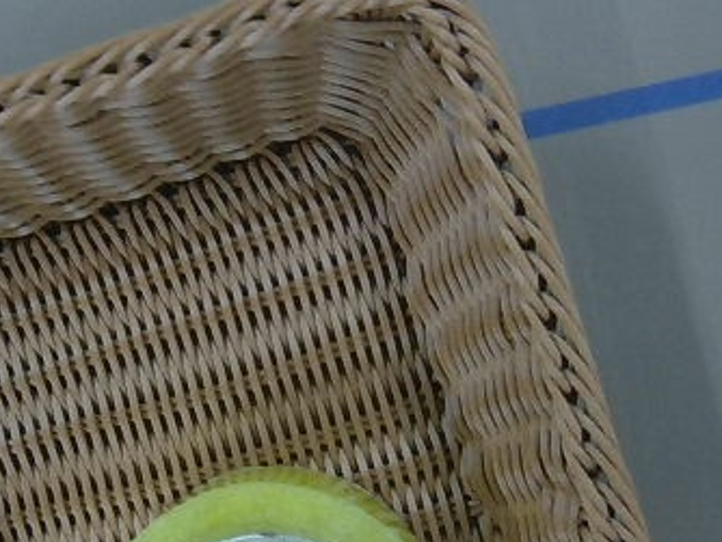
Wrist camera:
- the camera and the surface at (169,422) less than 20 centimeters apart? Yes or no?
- No.
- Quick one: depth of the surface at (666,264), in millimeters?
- About 349 millimeters.
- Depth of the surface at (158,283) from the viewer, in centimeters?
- Somewhere near 33.8 centimeters.
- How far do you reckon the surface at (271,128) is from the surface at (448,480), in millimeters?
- I get 132 millimeters.
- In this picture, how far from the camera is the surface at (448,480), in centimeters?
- 33.4 centimeters, roughly.
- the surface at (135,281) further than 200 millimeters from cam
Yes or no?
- Yes.
